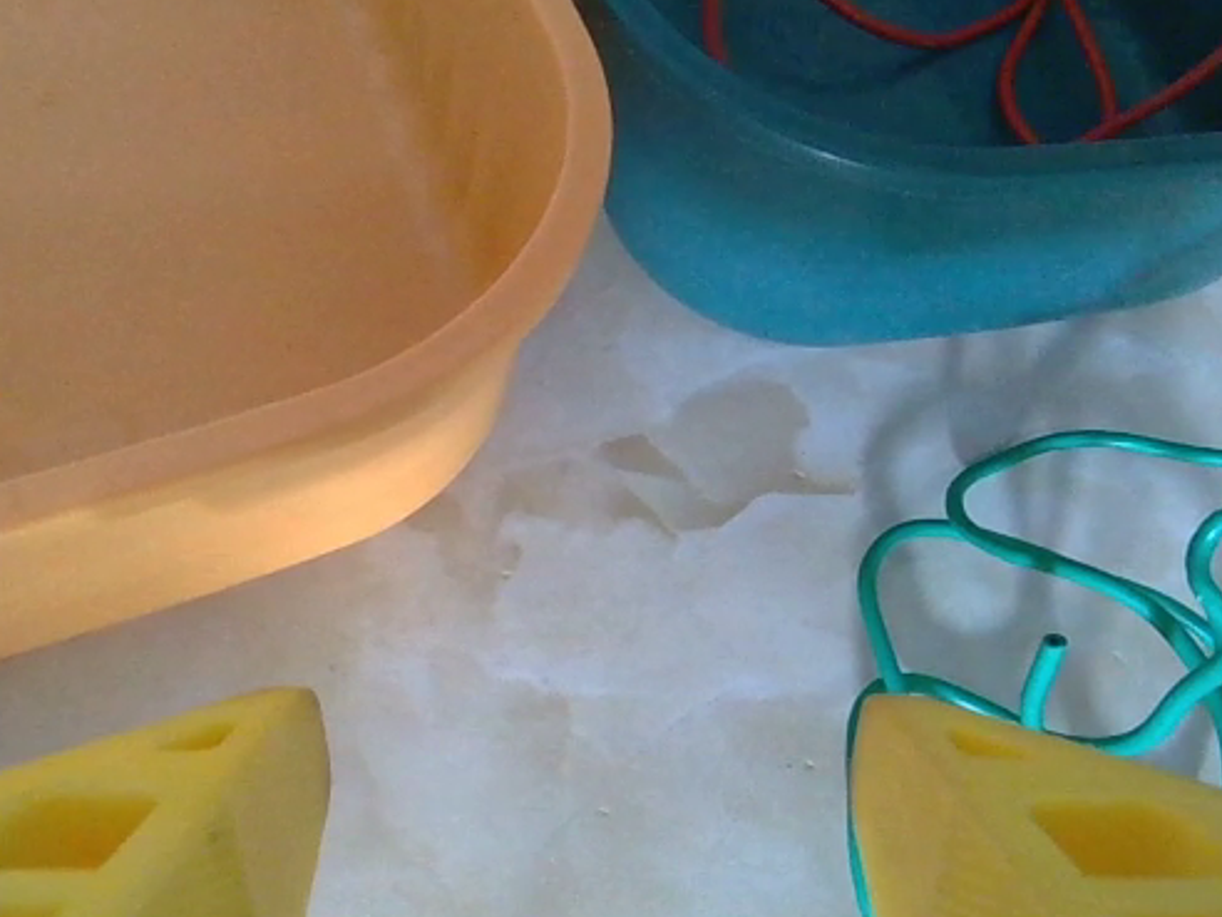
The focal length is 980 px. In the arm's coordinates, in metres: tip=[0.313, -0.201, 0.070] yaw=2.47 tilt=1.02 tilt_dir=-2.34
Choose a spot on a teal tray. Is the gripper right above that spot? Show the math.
Teal tray: at (895, 244)
Going straight down, the gripper lands at: (531, 825)
Offset right in the picture ≈ 0.047 m
Offset up in the picture ≈ 0.074 m
Picture right, in the arm's axes = (cos(yaw), sin(yaw)) = (cos(2.47), sin(2.47)) = (-0.783, 0.622)
Picture up, in the arm's axes = (-sin(yaw), cos(yaw)) = (-0.622, -0.783)
Move = offset right × picture right + offset up × picture up = 0.047 × (-0.783, 0.622) + 0.074 × (-0.622, -0.783) = (-0.083, -0.029) m
New position = tip + move = (0.313, -0.201) + (-0.083, -0.029) = (0.230, -0.230) m
Length of the move = √((-0.083)² + (-0.029)²) = 0.088 m
Lined up (within 0.02 m)? 0.088 ≥ 0.02, so no
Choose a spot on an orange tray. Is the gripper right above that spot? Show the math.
Orange tray: at (522, 108)
Going straight down, the gripper lands at: (531, 825)
Offset right in the picture ≈ -0.010 m
Offset up in the picture ≈ 0.089 m
Picture right, in the arm's axes = (cos(yaw), sin(yaw)) = (cos(2.47), sin(2.47)) = (-0.783, 0.622)
Picture up, in the arm's axes = (-sin(yaw), cos(yaw)) = (-0.622, -0.783)
Move = offset right × picture right + offset up × picture up = -0.010 × (-0.783, 0.622) + 0.089 × (-0.622, -0.783) = (-0.048, -0.076) m
New position = tip + move = (0.313, -0.201) + (-0.048, -0.076) = (0.265, -0.277) m
Length of the move = √((-0.048)² + (-0.076)²) = 0.090 m
Lined up (within 0.02 m)? 0.090 ≥ 0.02, so no
